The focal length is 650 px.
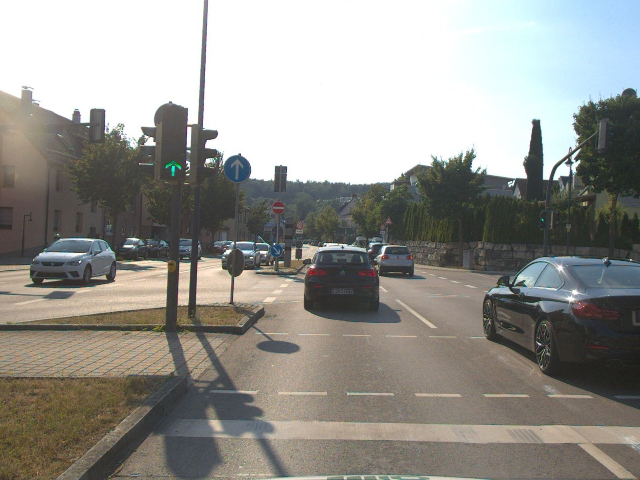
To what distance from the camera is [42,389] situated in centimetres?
614

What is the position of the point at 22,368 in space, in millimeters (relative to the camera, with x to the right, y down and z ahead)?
(-3356, 1385, 7434)

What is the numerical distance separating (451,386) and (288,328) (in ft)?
16.4

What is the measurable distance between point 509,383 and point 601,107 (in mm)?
33519

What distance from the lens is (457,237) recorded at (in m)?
46.9

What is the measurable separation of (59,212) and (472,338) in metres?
40.6

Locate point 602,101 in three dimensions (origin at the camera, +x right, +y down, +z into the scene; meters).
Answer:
(16.03, -7.53, 36.11)

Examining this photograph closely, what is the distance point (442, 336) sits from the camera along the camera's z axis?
1066cm

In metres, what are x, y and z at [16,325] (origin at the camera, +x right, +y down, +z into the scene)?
(-4.97, 1.34, 10.78)

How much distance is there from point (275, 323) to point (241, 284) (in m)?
10.8

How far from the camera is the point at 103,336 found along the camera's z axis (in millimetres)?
9971

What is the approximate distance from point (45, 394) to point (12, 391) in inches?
13.0

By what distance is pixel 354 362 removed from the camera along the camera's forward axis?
8.29m

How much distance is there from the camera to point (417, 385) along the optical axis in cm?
697

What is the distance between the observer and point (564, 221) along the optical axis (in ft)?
124

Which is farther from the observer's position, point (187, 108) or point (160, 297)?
point (160, 297)

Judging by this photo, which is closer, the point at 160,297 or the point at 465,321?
the point at 465,321

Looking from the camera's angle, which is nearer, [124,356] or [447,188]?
[124,356]

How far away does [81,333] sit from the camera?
33.8 ft

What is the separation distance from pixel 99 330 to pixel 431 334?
5.48 meters

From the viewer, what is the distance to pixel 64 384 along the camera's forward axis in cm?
616

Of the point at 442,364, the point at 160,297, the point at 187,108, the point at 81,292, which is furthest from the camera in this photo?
the point at 81,292

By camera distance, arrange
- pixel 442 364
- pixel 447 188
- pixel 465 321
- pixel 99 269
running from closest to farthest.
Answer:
pixel 442 364 < pixel 465 321 < pixel 99 269 < pixel 447 188
